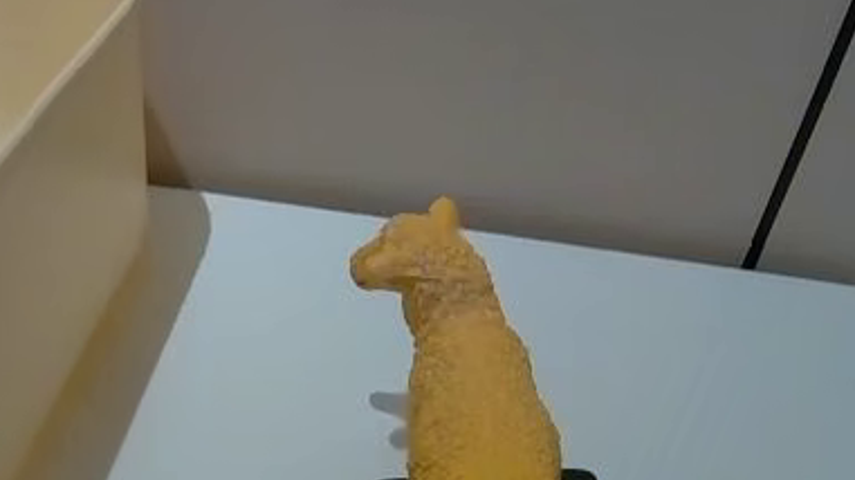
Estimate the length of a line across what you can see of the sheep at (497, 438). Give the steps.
Actual size ≈ 2.8 cm
Edges: (407, 456), (555, 428)
Size in the image = √((555 - 407)² + (456 - 428)²) = 151 px
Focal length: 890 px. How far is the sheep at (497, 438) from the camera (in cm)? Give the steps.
Depth = focal length · actual size / size in the image = 890 · 2.8 / 151 = 16.5 cm
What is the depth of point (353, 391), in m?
0.23
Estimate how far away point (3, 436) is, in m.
0.18
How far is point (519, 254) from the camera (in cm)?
28.2
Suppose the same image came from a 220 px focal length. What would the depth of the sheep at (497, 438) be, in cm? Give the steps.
Depth = focal length · actual size / size in the image = 220 · 2.8 / 151 = 4.1 cm
